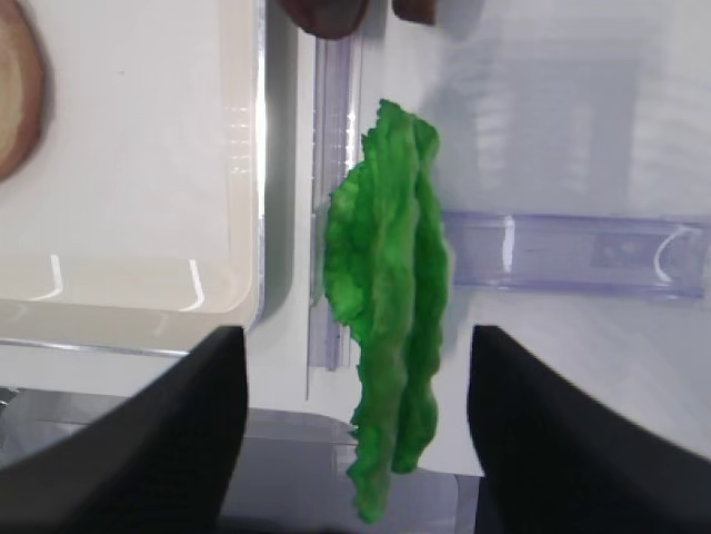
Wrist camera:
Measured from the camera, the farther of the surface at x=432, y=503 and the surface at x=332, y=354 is the surface at x=432, y=503.
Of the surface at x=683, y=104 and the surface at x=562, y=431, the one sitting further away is the surface at x=683, y=104.
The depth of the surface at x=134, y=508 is 64 mm.
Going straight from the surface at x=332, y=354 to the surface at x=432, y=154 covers 125 mm.
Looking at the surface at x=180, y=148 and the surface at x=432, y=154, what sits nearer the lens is the surface at x=432, y=154.
